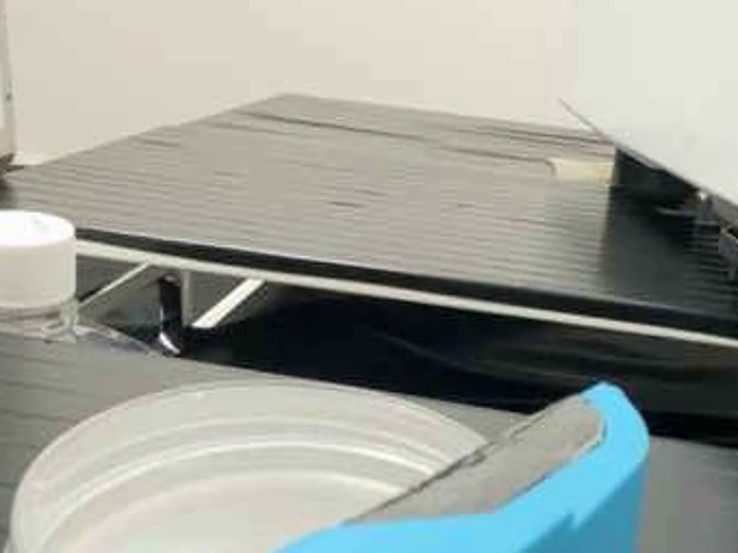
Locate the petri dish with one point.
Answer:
(35, 541)

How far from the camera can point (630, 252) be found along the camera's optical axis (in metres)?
0.466

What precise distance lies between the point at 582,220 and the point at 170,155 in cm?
25.3

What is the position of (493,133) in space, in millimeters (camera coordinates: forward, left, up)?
(842, -108, 124)

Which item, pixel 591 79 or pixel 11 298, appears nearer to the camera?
pixel 11 298

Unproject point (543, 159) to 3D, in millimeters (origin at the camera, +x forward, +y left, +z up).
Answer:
(730, -132, 89)

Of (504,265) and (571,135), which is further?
(571,135)

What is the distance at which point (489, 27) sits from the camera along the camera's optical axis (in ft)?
3.455

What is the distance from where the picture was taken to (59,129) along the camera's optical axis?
3.939 ft

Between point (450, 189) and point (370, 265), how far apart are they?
18.6 cm

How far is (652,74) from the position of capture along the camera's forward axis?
466 millimetres

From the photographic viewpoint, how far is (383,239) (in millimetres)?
450

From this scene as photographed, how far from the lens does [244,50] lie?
3.680 feet

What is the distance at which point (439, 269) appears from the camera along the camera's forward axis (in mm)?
408

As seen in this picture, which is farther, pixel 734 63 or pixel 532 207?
pixel 532 207

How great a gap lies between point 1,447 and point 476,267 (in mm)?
219

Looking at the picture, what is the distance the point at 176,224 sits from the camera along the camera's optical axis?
0.454 m

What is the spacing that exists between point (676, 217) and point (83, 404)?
391 millimetres
